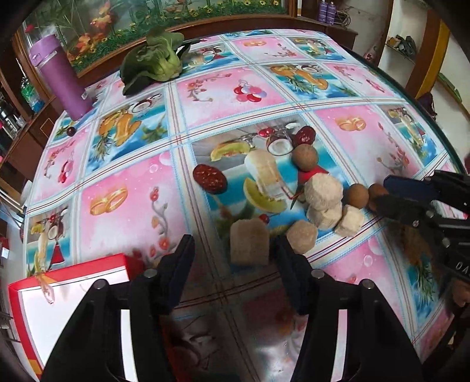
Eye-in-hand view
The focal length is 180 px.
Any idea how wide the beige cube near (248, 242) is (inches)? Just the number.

0.9

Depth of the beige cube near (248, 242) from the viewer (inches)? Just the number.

4.1

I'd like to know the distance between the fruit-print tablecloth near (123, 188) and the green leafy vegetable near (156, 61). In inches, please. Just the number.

7.9

